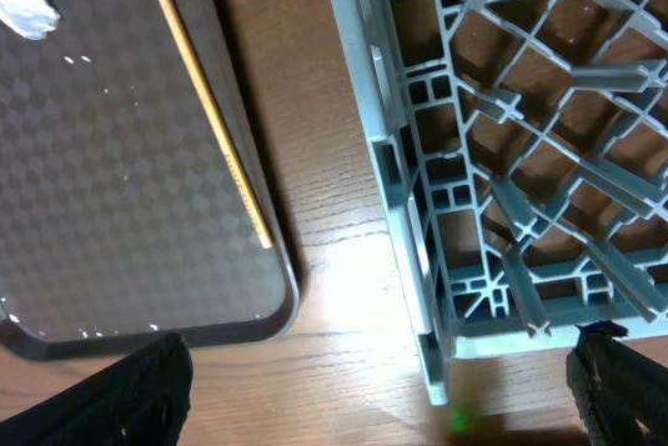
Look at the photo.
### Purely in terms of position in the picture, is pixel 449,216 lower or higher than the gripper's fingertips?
higher

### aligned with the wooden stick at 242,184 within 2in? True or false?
false

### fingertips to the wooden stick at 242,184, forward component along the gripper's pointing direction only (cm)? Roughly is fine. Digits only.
20

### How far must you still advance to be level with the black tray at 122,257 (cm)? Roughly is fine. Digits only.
21

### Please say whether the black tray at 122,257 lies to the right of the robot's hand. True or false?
false

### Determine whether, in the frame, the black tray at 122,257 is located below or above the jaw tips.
above

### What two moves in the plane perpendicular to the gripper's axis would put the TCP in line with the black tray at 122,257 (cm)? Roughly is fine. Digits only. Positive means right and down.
-20, 9

